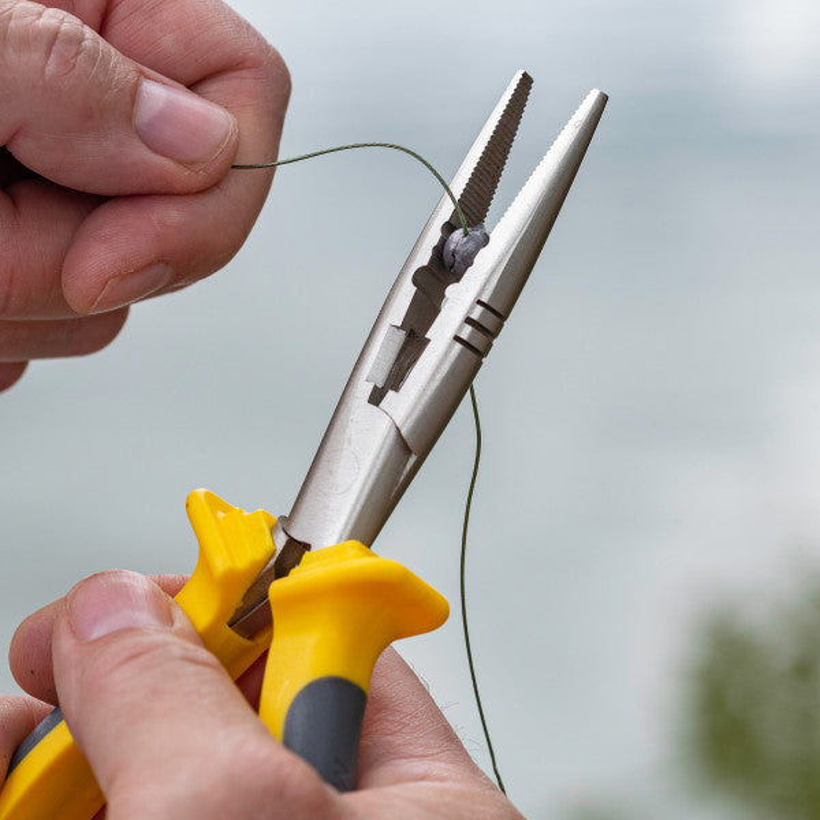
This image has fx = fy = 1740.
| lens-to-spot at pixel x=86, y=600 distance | 0.254 meters |
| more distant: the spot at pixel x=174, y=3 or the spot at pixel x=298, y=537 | the spot at pixel x=174, y=3 |
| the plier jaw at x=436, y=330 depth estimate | 0.280 meters |
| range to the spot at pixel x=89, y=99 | 0.288 meters |
